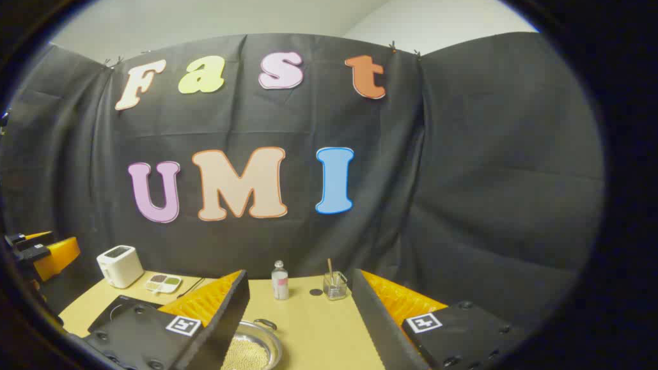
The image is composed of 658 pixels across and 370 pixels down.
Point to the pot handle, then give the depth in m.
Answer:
(266,322), 0.487 m

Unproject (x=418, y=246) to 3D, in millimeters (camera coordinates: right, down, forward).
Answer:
(419, 312, 843)

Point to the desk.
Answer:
[325,347]

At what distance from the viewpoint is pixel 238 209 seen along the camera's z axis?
758 mm

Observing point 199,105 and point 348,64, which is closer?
point 199,105

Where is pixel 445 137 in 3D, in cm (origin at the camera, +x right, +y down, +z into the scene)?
(50.9, -22.6, 76.4)

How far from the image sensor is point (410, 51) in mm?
948

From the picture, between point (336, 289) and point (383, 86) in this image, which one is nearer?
point (336, 289)

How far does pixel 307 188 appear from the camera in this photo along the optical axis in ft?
2.733

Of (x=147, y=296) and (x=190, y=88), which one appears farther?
(x=190, y=88)

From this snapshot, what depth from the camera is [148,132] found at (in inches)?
22.94

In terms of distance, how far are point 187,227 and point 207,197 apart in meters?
0.180

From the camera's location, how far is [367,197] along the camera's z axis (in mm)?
890

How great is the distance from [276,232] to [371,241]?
442mm

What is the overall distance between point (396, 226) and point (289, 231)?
495 millimetres

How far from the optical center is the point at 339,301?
678 millimetres

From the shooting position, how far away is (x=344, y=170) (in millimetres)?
864

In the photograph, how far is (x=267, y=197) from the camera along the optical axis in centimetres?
79.0

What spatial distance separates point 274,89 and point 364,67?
477mm
